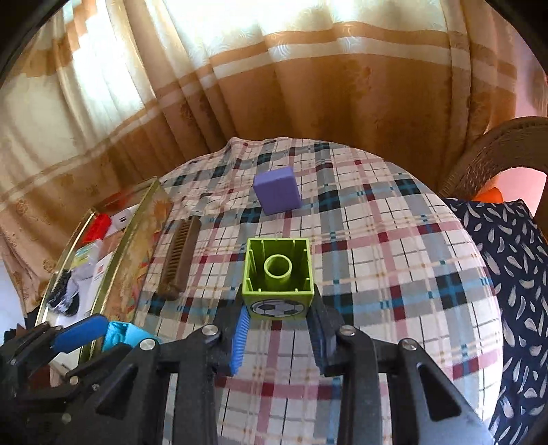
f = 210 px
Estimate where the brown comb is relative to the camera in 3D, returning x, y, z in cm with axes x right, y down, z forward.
-9.1, 2.3, 18.4
